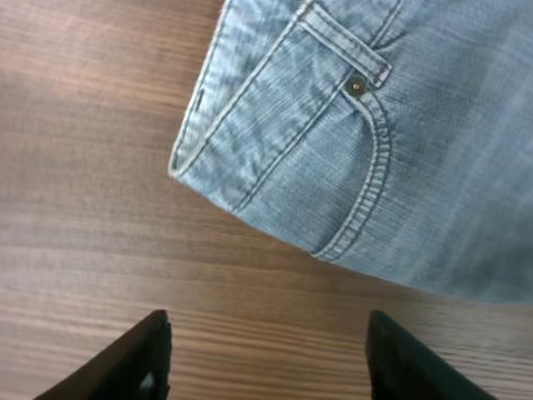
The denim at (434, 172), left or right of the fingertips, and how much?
95 millimetres to the right
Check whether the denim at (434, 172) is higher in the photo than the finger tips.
yes
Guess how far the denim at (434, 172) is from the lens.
207 millimetres
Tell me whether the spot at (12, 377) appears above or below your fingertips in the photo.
below
